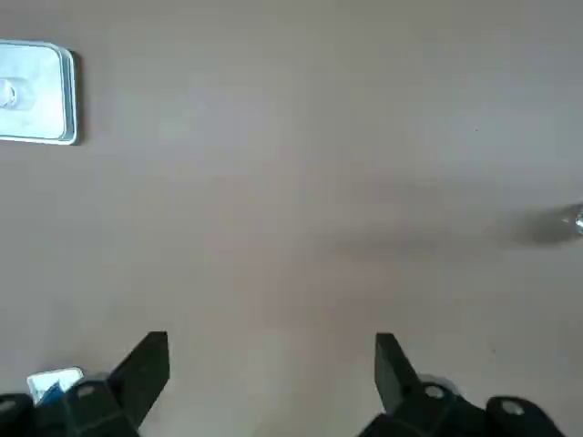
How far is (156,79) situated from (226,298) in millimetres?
393

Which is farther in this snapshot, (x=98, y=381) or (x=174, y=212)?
(x=174, y=212)

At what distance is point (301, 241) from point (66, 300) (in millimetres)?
457

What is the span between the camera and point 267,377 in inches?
26.70

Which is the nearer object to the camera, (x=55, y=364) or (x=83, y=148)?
(x=83, y=148)

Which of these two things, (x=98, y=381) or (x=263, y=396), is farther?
(x=263, y=396)

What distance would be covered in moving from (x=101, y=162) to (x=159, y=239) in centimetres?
16.5

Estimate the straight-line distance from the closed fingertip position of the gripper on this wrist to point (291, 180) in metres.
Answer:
0.461

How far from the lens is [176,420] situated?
704 millimetres

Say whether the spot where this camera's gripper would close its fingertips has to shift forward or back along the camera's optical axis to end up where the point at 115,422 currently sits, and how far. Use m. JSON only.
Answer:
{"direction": "back", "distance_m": 0.078}

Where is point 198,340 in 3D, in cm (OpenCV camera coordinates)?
(-18.0, 22.2, 66.7)

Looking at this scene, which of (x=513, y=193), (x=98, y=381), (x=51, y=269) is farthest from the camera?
(x=51, y=269)

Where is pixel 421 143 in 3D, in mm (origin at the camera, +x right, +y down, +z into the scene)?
(211, -132, 580)

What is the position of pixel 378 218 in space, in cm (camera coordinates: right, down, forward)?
(14.7, -0.8, 60.8)

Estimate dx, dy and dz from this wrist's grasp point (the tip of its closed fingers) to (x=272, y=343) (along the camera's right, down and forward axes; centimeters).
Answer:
(-3.0, 17.5, 50.7)

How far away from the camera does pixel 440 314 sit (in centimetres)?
64.0

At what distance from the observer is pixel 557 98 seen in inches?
22.02

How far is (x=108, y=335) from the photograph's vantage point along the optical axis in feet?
2.200

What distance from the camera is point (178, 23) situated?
1.824 ft

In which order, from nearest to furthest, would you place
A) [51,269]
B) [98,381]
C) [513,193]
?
[98,381] < [513,193] < [51,269]

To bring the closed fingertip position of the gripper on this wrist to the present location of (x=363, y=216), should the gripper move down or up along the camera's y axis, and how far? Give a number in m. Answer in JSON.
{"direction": "up", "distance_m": 0.063}

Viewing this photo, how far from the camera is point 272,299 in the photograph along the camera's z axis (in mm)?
645

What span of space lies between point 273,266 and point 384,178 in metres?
0.245

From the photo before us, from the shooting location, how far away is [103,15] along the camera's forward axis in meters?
0.557

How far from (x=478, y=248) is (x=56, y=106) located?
0.757 metres

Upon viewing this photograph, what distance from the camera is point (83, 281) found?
651 mm

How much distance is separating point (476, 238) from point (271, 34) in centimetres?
48.2
